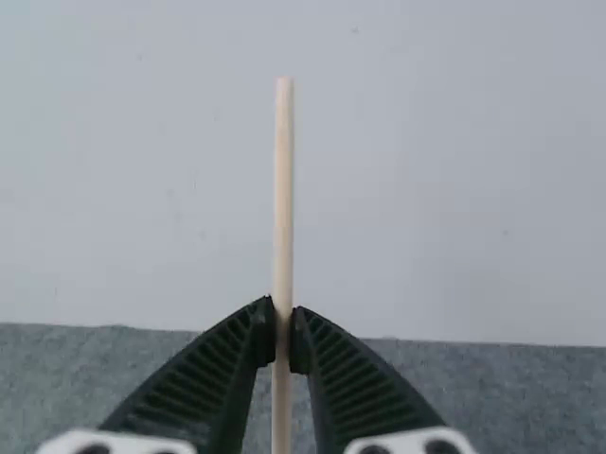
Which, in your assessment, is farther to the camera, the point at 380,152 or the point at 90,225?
the point at 90,225

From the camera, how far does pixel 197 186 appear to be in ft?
1.209

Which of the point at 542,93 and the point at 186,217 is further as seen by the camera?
the point at 186,217

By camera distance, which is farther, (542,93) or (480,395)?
(480,395)

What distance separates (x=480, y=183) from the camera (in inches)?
13.35

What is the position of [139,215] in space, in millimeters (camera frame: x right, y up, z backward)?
(-158, 11, -392)

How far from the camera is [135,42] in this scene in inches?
12.10

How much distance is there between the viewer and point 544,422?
0.340 meters

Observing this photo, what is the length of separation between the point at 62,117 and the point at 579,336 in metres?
0.502

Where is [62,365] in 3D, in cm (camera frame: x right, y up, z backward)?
(-26.4, -14.6, -45.2)

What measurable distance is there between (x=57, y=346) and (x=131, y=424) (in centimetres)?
47.6

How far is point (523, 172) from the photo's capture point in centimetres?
33.1

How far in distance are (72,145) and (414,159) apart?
11.09 inches

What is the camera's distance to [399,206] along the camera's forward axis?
0.358 m

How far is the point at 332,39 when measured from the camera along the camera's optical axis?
0.292 meters

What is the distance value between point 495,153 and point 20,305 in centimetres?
51.1

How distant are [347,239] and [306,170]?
0.075 meters

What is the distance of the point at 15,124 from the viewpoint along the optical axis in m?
0.352

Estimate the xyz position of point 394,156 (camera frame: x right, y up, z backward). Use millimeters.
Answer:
(64, 56, -334)

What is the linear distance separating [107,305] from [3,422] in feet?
0.456

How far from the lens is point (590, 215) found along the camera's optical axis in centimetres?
34.8
